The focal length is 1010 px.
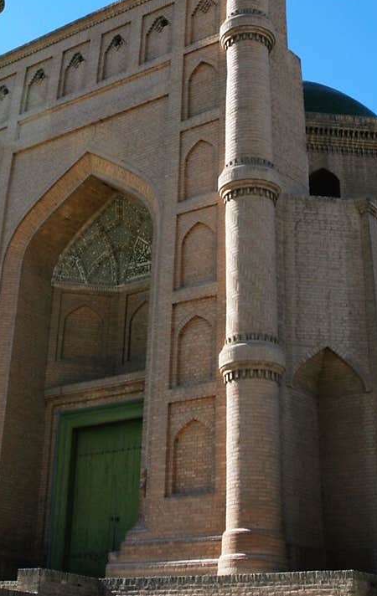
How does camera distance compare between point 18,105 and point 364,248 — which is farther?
point 18,105

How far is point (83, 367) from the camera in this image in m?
15.0

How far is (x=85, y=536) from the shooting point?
13.9 m

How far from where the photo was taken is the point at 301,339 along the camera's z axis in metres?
11.6

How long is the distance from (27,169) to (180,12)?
3384 mm

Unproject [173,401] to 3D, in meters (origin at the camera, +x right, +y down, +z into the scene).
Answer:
(-0.18, 1.19, 11.92)

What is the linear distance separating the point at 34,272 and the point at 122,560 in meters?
5.09

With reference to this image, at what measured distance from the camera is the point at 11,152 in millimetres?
15666

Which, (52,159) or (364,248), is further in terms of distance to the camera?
(52,159)

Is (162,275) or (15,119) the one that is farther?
(15,119)

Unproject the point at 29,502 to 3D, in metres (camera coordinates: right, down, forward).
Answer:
(-2.18, 2.80, 14.18)

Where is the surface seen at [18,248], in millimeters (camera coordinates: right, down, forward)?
(-2514, -735, 14948)

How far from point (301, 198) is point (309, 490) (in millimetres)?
3389

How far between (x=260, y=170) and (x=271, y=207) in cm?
45

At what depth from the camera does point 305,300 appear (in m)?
11.8

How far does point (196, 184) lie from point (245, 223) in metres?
1.56

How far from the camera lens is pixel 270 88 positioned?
12628mm

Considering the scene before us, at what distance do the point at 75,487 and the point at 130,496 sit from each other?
99cm

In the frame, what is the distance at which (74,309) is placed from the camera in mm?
15296

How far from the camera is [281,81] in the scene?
13168mm

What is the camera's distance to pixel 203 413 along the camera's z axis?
11656 mm
